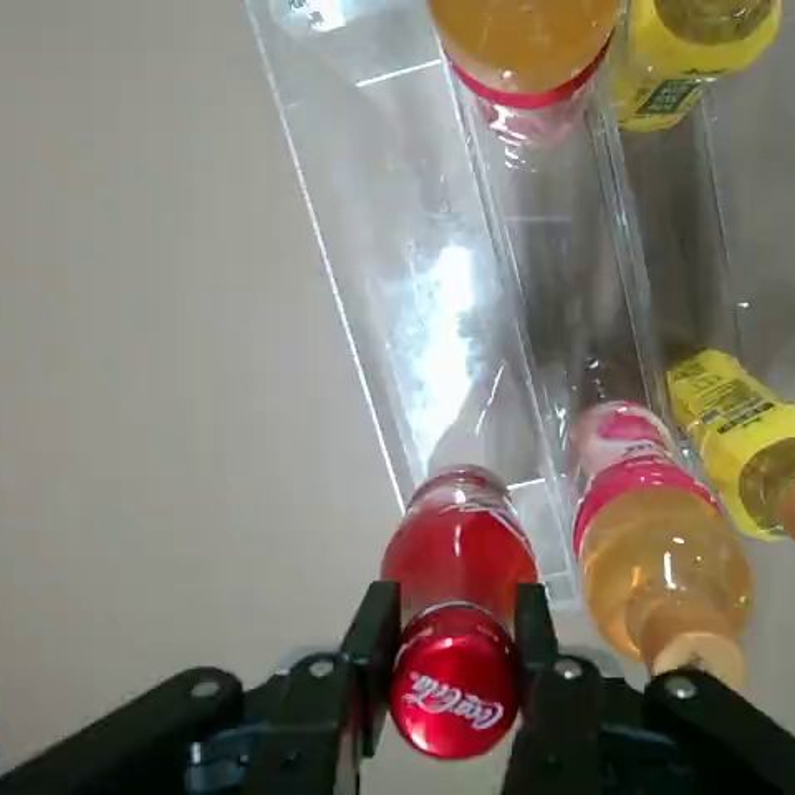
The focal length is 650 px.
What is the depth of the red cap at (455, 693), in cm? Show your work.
Physical span ≈ 3.0 cm
Opposite edges: (455, 605), (455, 757)
Span in the image = 757 - 605 = 152 px
Depth = focal length × physical span / span in the image = 650 × 3.0 / 152 = 12.8 cm
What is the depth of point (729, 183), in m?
0.433
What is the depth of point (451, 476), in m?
0.222
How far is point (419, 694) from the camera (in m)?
0.131
